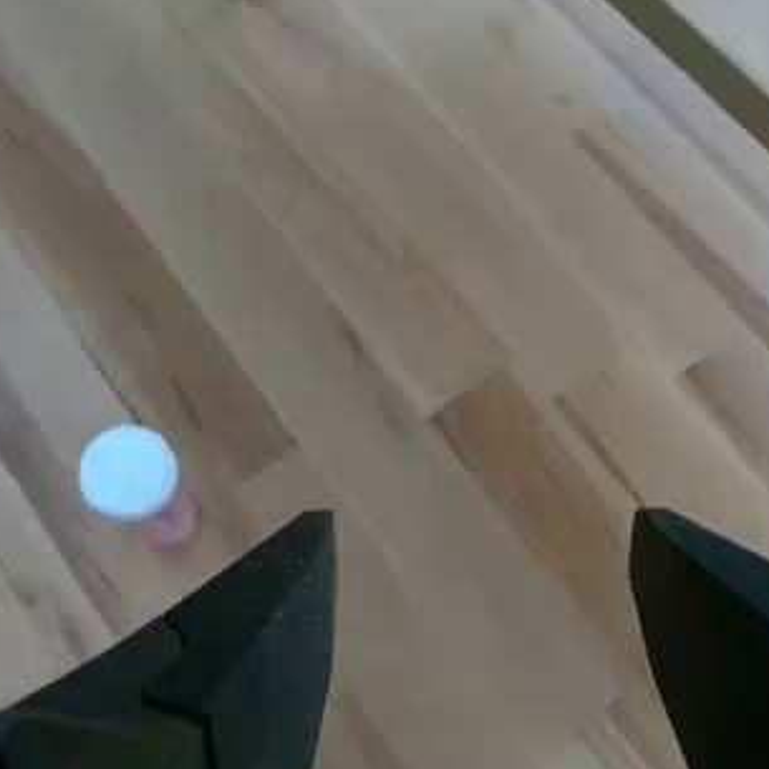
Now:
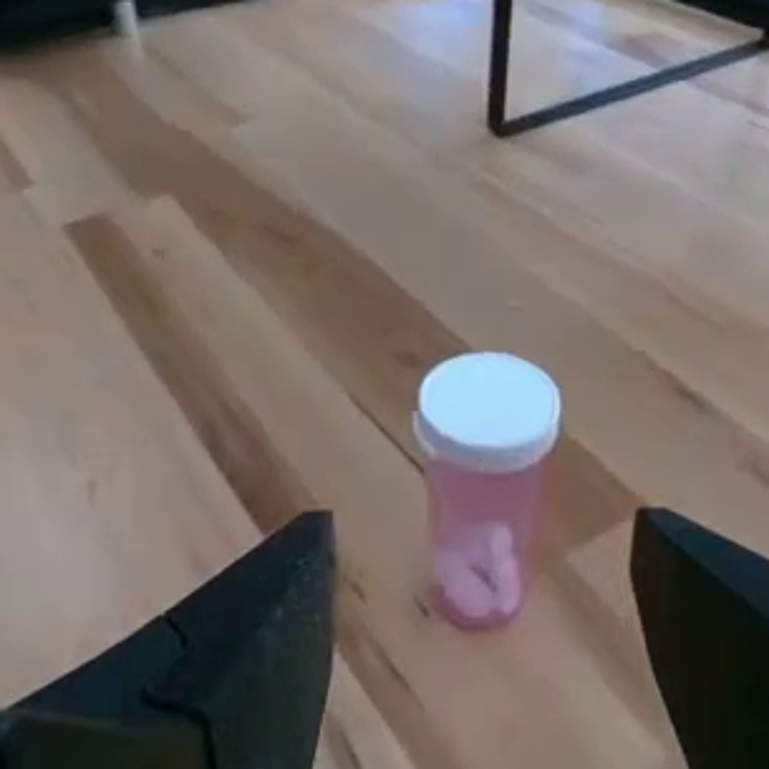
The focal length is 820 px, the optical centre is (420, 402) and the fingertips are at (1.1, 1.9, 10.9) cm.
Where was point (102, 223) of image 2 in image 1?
out of view
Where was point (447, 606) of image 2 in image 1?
[146, 533]
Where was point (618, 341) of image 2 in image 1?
[308, 277]
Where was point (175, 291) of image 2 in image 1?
out of view
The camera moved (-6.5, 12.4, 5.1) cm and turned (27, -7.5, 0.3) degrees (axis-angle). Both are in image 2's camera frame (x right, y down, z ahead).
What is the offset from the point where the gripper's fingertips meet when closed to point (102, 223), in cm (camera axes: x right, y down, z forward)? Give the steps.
In image 1: out of view, so can't triangulate
Depth by eye ≈ 31.5 cm
Right of the camera = (x - centre x) * depth / focal length = (102 - 420) * 31.5 / 820 = -12.2 cm
Down from the camera = (y - centre y) * depth / focal length = (223 - 402) * 31.5 / 820 = -6.9 cm
From the fingertips = (right, down, depth) - fingertips = (-12.2, -6.9, 31.5) - (1.1, 1.9, 10.9) = (-13.3, -8.8, 20.6) cm
Would the fingertips close on that exact spot? no
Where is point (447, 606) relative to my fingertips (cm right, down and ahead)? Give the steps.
In image 1: (146, 533)
Lens distortion: small
Corrected for the turn = (146, 533) rotated by (-27, 7.5, -0.3) degrees = (219, 986)
Disparity in y = 986 - 606 = 380 px
Pixels from centre = 986 - 402 = 584 px
Depth = (focal length * move down - pixels from centre * move ahead) / disparity = (820 * 12.4 - 584 * 5.1) / 380 = (10168 - 2978.4) / 380 = 7189.6 / 380 = 18.9 cm
Right of the camera = (x - centre x) * depth / focal length = (447 - 420) * 18.9 / 820 = 0.6 cm
Down from the camera = (y - centre y) * depth / focal length = (606 - 402) * 18.9 / 820 = 4.7 cm
From the fingertips = (right, down, depth) - fingertips = (0.6, 4.7, 18.9) - (1.1, 1.9, 10.9) = (-0.5, 2.8, 8.0) cm
Would the fingertips close on that exact spot? no
